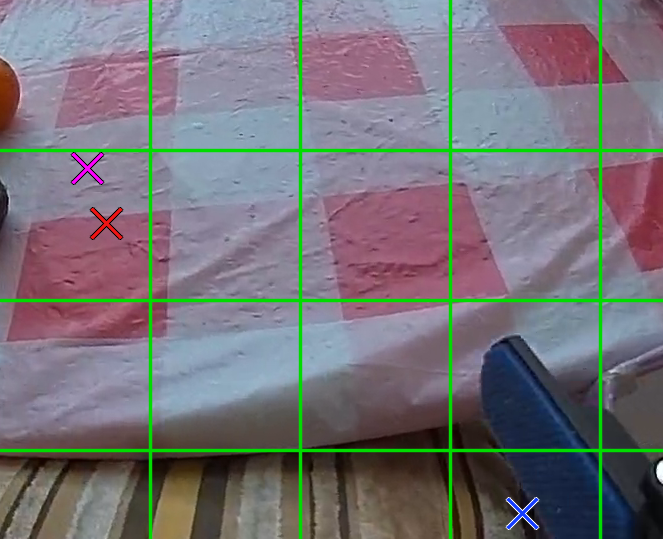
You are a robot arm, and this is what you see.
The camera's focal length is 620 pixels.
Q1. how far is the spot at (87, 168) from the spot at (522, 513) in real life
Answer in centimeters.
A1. About 21.5cm apart.

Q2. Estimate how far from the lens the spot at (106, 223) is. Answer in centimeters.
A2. It's 22.0cm away.

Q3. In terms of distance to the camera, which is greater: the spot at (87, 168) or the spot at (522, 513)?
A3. The spot at (87, 168), I'd say.

